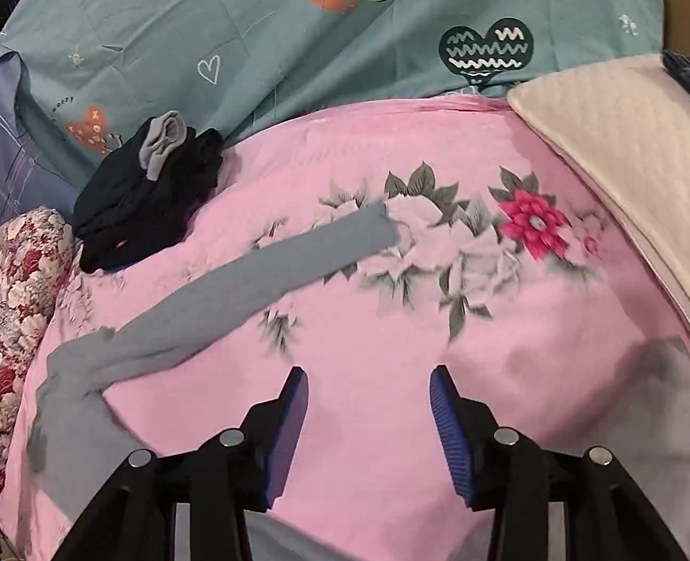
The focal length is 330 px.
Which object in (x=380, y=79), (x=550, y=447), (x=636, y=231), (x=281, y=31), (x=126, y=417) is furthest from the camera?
(x=380, y=79)

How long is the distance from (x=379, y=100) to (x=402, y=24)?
0.410ft

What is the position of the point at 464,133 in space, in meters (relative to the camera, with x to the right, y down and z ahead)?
(0.138, -0.177, 0.346)

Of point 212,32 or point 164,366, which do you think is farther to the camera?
point 212,32

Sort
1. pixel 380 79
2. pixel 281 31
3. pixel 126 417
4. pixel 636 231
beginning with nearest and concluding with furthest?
pixel 636 231
pixel 126 417
pixel 281 31
pixel 380 79

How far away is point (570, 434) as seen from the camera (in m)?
0.162

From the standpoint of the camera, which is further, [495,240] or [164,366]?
[164,366]

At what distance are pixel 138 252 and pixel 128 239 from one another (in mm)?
27

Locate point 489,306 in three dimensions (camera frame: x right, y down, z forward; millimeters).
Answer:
(112, 20, 238)

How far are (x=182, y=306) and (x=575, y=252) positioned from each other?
418 millimetres

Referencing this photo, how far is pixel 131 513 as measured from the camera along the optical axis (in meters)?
0.046

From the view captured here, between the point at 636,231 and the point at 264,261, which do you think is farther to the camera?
the point at 264,261

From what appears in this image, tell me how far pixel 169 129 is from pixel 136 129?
20.6cm

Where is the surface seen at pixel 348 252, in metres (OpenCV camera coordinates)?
(0.003, -0.027, 0.312)

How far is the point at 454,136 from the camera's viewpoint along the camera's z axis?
1.143 ft

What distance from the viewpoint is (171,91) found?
444 millimetres

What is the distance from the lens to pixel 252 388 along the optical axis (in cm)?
26.3

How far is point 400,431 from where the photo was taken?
0.669 ft

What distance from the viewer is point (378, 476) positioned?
18.8cm

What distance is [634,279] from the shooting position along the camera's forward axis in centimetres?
20.6

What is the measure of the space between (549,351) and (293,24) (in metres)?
0.494

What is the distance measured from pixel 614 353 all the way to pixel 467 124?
30.1 centimetres

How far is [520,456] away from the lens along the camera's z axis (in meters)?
0.062
